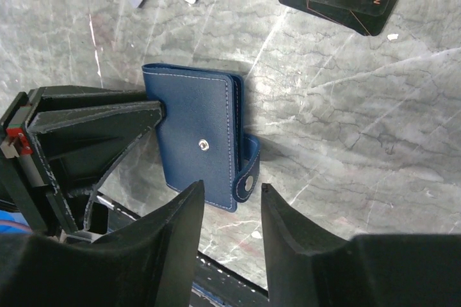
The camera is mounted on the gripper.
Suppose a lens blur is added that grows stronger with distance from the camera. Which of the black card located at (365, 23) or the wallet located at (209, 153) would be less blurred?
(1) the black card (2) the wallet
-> 1
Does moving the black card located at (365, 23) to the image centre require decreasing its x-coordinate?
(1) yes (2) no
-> 1
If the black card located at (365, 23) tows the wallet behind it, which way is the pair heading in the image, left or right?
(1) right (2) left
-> 1
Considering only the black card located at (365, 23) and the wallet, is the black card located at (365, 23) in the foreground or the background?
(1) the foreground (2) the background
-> 1
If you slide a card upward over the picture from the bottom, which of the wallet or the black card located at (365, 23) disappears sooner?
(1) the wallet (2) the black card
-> 1
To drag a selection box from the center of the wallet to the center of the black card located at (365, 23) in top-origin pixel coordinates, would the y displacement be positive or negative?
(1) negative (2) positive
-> 1
